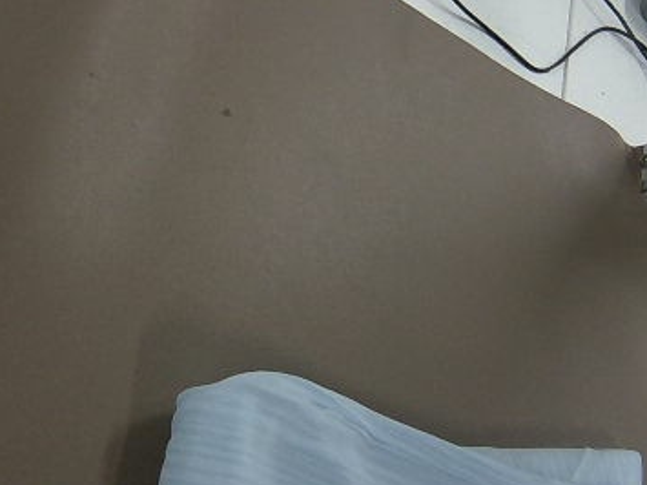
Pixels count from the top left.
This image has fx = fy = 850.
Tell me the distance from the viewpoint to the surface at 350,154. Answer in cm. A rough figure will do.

About 39 centimeters

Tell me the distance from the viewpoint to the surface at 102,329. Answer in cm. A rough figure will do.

About 31 centimeters

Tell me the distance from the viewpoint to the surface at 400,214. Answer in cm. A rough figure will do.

About 40 centimeters

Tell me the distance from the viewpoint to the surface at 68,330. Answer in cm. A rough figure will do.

About 30 centimeters

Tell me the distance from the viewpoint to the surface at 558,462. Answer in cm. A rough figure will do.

About 41 centimeters

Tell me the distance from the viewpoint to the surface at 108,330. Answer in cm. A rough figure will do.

About 31 centimeters

